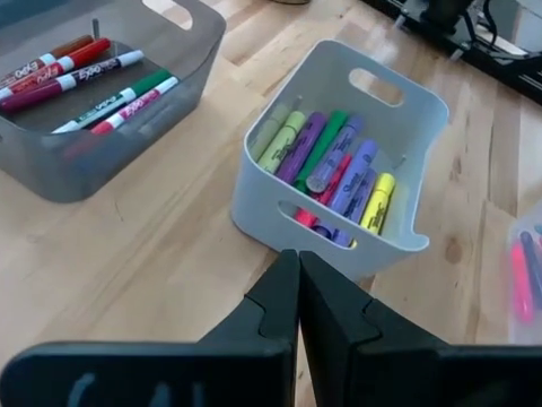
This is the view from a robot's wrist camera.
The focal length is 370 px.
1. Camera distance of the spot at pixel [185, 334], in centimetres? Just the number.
23.4
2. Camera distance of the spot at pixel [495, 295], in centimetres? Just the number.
33.0
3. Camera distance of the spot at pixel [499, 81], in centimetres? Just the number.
59.4
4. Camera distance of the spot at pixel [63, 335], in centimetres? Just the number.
21.4
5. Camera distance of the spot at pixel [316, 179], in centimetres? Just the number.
29.6
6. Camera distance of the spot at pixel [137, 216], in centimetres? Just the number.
27.0
